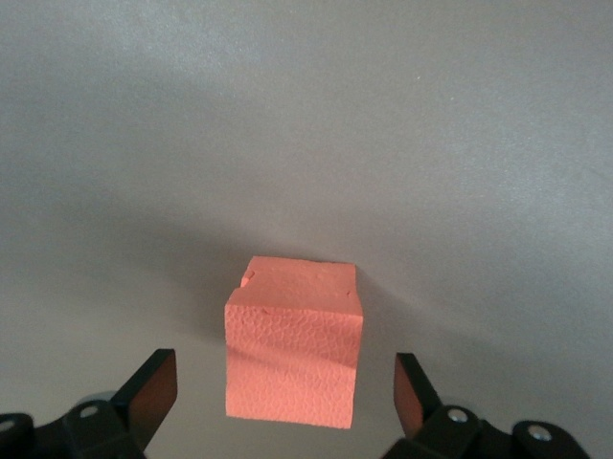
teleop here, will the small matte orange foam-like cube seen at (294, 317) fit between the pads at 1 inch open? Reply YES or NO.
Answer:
NO
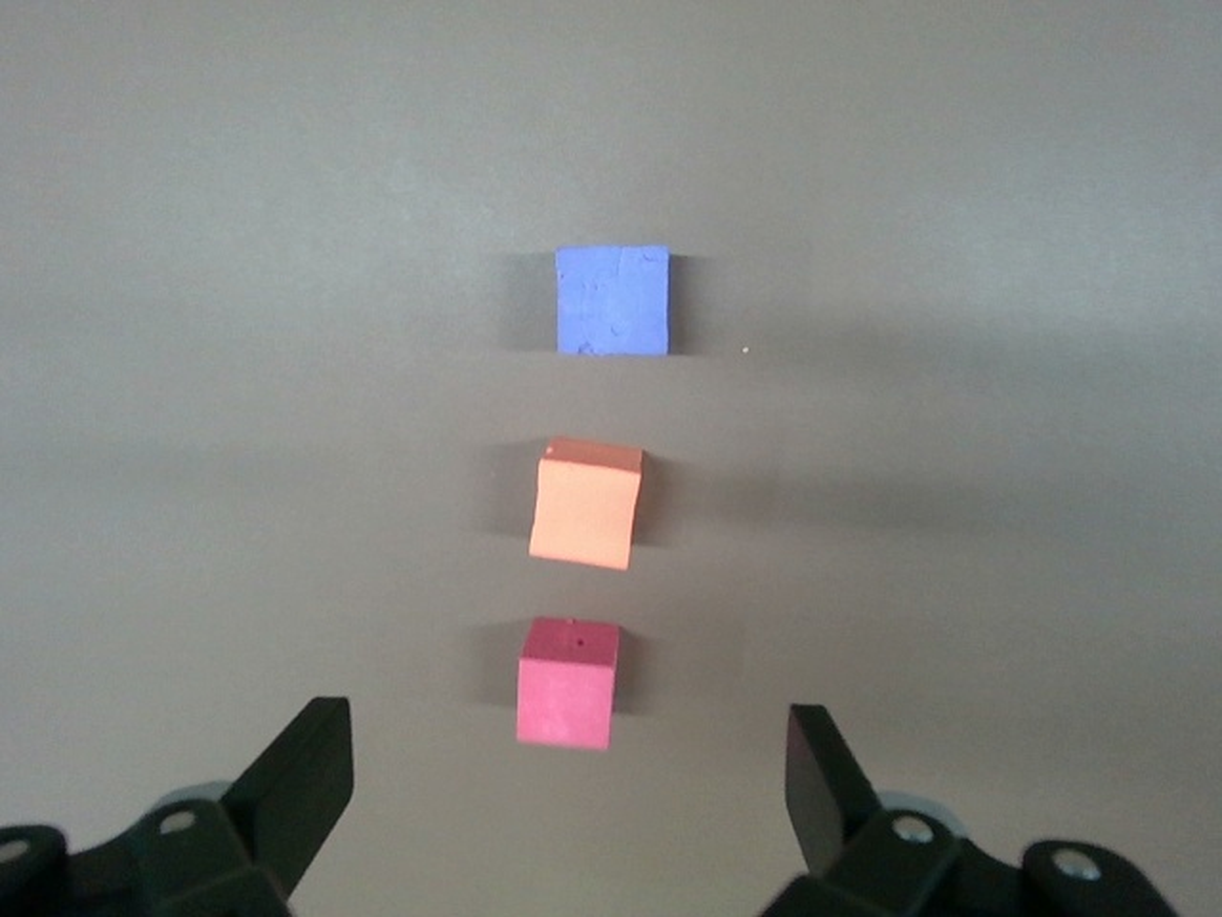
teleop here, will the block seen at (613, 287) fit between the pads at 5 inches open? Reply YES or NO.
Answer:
YES
